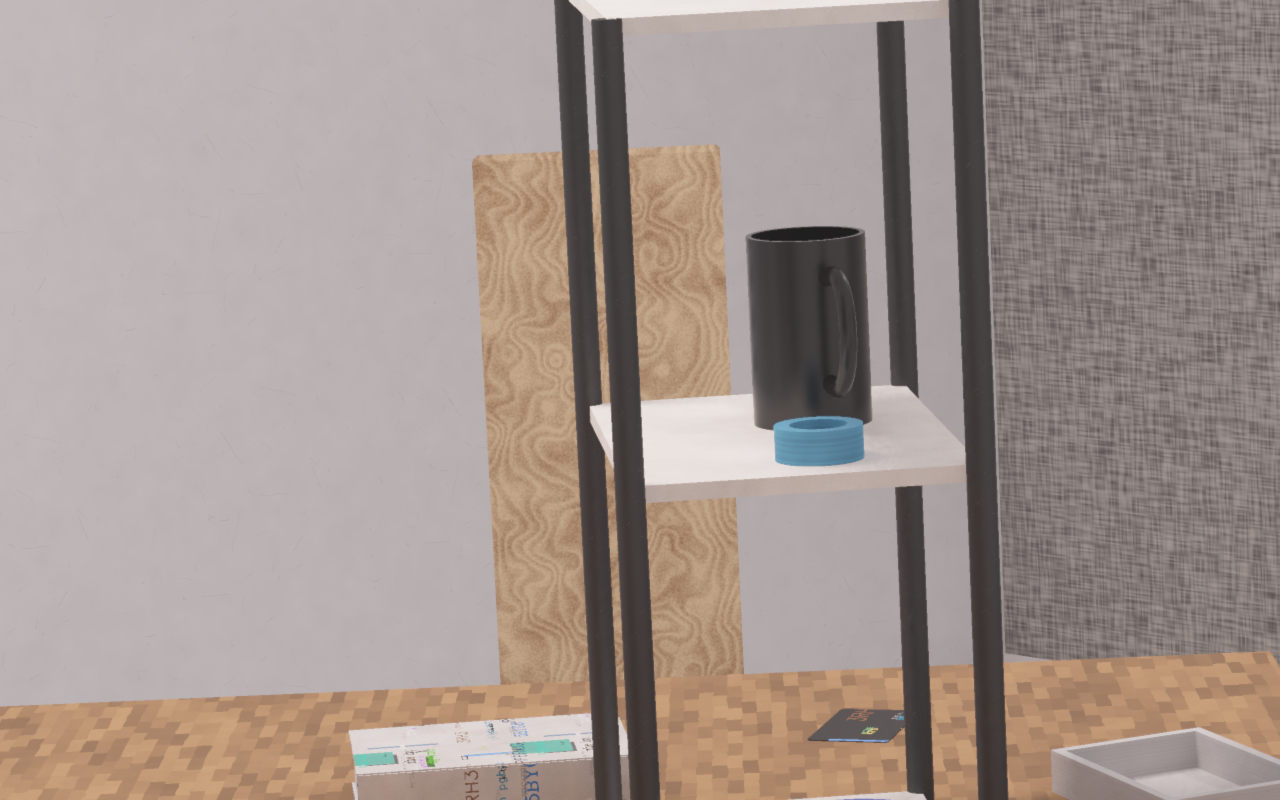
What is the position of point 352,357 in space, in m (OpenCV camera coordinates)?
(-0.385, -0.057, 6.036)

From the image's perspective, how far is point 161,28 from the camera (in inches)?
226.43

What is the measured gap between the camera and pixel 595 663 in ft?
8.820

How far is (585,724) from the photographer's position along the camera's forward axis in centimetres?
282.9

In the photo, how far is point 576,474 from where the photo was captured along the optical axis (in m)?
4.454

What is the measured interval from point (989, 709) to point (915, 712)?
0.284 m

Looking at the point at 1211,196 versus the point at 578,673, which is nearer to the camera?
the point at 578,673

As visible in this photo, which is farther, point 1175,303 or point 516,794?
point 1175,303

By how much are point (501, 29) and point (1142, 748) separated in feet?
11.623

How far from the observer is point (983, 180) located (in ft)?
7.822

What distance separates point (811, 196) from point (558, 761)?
13.077 ft

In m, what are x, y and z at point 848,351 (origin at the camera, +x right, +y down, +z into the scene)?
(0.116, -0.027, 2.498)

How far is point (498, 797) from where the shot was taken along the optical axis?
8.992 ft

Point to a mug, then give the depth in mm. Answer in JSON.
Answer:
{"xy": [808, 324], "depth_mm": 2529}

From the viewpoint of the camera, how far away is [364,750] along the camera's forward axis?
2.789 m

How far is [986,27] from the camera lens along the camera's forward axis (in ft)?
22.748

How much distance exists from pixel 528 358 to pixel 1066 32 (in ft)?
8.402

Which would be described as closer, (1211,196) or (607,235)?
(607,235)
